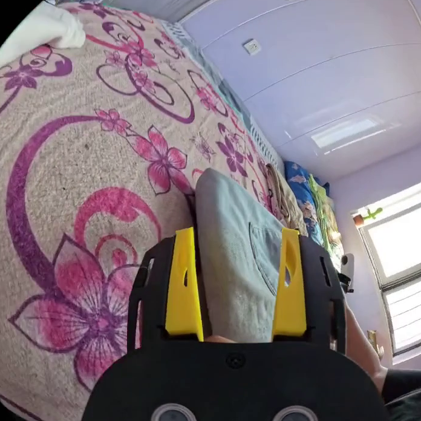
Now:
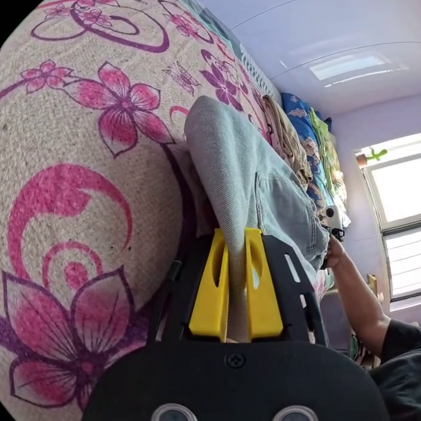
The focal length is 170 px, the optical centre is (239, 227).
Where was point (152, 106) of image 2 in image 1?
[181, 166]
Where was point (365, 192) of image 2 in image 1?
[362, 250]
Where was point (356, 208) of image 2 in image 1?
[354, 267]
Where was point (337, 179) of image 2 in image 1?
[333, 239]
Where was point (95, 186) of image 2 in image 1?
[142, 209]
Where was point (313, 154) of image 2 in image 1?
[310, 216]
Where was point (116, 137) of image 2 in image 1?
[157, 182]
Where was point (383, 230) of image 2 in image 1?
[382, 286]
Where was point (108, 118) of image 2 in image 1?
[153, 168]
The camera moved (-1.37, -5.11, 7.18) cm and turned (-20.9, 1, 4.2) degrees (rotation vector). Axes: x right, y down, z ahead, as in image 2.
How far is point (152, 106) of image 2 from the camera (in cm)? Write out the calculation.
Match in image 1: (181, 166)
Lens distortion: too large to triangulate
Depth by eye ≈ 18.4 cm
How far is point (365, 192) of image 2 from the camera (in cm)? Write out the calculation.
Match in image 1: (362, 250)
Lens distortion: too large to triangulate
Depth by eye ≈ 149.2 cm
